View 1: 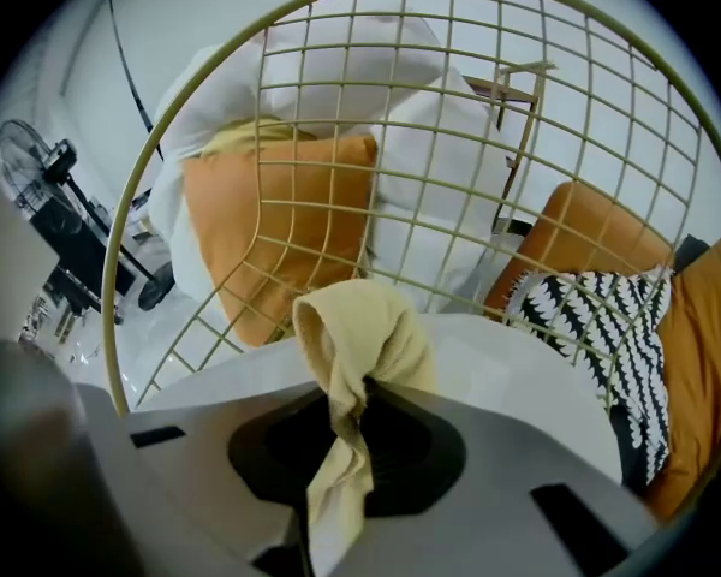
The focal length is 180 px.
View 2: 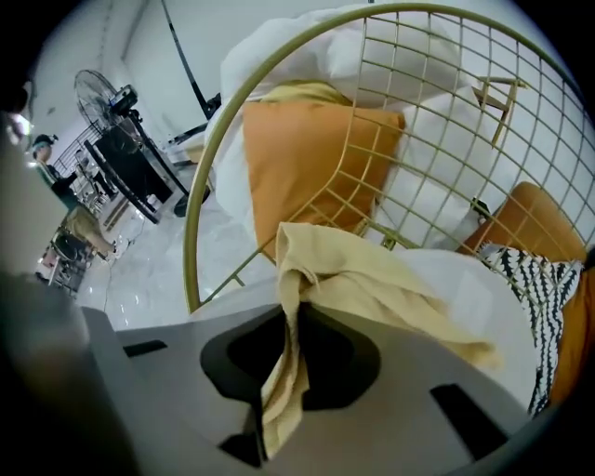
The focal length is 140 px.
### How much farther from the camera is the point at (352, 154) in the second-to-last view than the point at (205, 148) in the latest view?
16.0 cm

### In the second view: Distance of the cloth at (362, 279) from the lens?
12.4 cm

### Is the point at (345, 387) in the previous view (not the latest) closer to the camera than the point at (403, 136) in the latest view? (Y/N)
Y

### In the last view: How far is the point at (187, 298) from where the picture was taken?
10.3 cm

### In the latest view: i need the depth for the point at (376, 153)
15.7 cm

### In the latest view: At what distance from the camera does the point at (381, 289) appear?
12.1 cm

